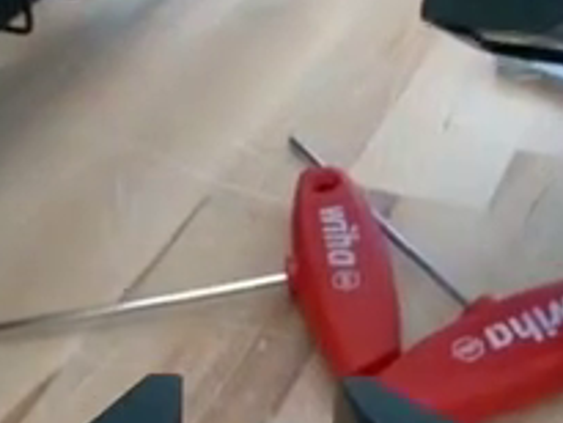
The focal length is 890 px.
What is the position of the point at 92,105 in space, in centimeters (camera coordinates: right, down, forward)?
(-7.3, -4.0, 33.6)

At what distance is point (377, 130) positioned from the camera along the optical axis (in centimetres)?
30.6

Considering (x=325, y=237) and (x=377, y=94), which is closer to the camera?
(x=325, y=237)

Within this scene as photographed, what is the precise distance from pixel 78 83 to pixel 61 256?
0.103m

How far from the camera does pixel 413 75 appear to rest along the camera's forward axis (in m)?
0.331

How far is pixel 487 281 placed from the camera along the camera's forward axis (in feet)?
0.811

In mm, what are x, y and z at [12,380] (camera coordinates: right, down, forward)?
(-73, 45, 232)

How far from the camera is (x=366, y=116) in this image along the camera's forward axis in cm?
31.3

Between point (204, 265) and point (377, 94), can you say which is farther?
point (377, 94)

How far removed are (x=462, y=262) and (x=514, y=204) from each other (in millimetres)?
29

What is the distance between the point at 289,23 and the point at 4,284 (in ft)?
0.557

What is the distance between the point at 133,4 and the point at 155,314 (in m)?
0.197

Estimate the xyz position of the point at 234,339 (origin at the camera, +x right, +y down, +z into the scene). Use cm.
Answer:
(-1.3, 3.4, 23.8)

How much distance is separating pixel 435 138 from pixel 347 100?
0.038 metres

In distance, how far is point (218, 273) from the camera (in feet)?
0.848

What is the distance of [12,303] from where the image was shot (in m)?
0.255

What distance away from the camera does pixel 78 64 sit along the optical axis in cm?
36.1

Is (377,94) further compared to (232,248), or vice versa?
(377,94)

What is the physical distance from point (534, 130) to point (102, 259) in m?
0.143

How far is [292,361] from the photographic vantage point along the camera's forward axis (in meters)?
0.230

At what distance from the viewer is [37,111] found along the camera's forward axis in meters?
0.336
